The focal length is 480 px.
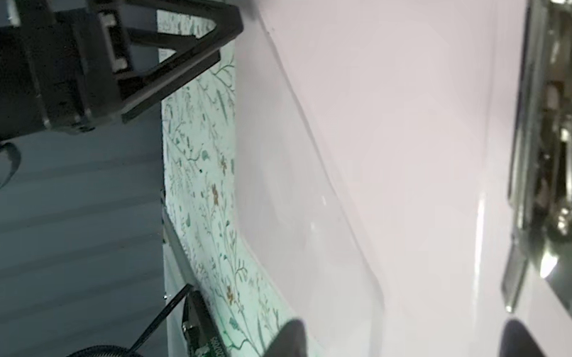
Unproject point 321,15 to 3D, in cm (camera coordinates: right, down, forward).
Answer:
(1.5, -6.8, 20.6)

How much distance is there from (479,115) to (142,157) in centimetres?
64.8

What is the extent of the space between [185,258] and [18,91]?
36.9cm

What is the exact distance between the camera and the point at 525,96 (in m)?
0.110

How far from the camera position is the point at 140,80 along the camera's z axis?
0.258 m

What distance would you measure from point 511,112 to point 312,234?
152 millimetres

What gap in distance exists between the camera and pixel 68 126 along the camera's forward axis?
0.876 feet

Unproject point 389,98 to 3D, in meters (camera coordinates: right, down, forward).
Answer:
(0.037, -0.027, 0.165)

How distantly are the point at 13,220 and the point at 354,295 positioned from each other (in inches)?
23.39

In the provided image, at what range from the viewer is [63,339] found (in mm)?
794

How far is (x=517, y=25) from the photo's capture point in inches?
4.24

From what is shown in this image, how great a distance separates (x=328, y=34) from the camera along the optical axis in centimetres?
20.3

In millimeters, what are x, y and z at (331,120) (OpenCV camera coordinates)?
(21, -24, 214)

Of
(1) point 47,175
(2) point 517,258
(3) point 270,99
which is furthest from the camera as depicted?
(1) point 47,175

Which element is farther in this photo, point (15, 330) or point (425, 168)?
point (15, 330)

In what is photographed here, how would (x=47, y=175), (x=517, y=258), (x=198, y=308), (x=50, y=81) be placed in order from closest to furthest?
1. (x=517, y=258)
2. (x=50, y=81)
3. (x=198, y=308)
4. (x=47, y=175)

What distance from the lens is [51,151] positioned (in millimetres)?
686

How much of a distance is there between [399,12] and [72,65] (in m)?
0.172

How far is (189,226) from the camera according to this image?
0.578 metres

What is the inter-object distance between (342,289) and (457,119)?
121mm

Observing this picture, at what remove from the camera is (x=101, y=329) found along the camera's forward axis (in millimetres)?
811

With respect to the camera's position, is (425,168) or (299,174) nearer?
(425,168)

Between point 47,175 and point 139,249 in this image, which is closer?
point 47,175
